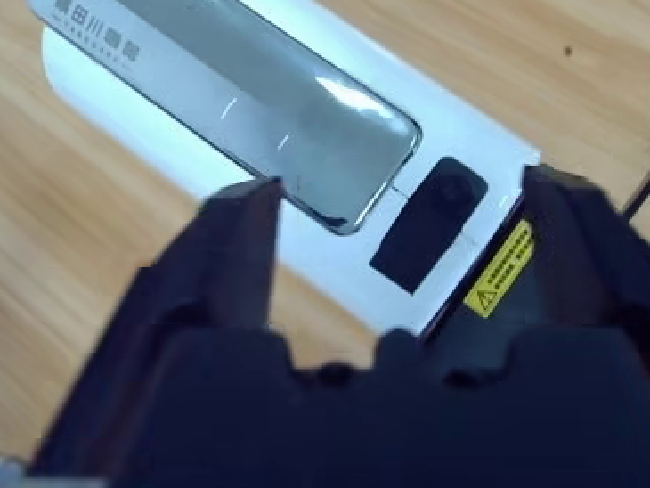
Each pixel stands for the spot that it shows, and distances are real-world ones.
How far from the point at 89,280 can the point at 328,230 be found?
0.32 meters

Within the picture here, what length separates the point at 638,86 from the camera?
0.37 m

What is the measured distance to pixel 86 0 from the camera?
0.21 m

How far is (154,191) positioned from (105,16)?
0.25 m

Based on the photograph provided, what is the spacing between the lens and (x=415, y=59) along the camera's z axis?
403 millimetres

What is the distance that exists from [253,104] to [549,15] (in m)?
0.30

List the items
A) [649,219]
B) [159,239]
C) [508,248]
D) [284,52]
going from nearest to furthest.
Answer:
[284,52], [508,248], [649,219], [159,239]

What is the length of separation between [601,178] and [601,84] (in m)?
0.07

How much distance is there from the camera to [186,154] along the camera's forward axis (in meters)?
0.21

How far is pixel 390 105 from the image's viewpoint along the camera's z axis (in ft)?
0.62

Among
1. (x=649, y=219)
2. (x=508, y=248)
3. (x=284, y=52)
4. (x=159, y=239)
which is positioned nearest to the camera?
(x=284, y=52)

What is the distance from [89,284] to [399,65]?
13.38 inches

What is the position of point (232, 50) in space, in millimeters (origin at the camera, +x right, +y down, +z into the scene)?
(-34, -71, 195)

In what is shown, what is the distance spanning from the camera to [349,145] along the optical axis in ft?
0.61

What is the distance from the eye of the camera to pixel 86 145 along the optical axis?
454 millimetres

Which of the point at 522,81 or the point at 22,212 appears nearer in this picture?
the point at 522,81

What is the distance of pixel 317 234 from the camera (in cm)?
19.4

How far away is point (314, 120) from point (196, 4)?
0.06 metres

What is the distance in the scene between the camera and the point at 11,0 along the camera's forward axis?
47.3 centimetres

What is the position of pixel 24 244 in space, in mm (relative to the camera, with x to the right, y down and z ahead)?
(-239, -1, 461)

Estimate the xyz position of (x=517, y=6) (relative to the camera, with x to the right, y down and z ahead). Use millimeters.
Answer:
(150, -186, 387)

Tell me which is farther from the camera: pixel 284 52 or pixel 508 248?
pixel 508 248

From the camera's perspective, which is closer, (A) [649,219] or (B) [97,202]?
(A) [649,219]
